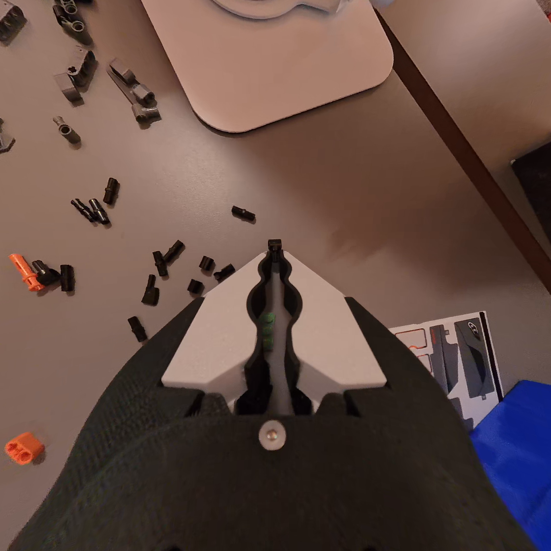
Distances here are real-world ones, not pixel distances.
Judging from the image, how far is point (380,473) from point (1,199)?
226 millimetres
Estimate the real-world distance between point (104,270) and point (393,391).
166 millimetres
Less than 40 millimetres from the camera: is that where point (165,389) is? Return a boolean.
False
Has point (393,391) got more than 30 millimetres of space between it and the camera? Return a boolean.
True
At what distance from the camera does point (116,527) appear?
38 millimetres
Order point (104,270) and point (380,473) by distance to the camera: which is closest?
Point (380,473)
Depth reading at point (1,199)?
141 millimetres
